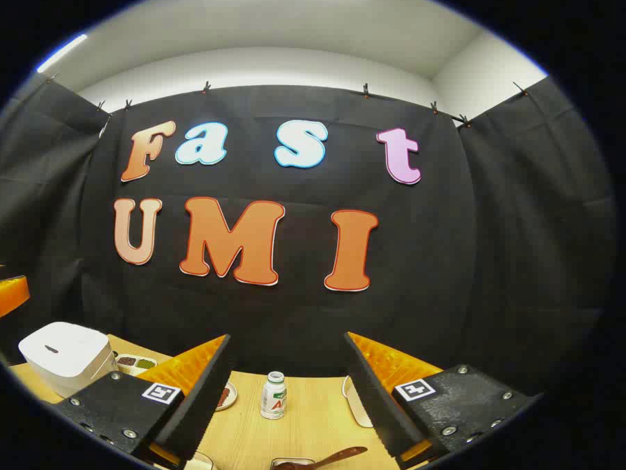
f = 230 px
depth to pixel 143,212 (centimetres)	69.2
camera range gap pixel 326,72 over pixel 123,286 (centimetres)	19.9
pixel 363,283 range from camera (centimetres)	73.8
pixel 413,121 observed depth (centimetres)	84.3
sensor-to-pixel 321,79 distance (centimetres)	84.6
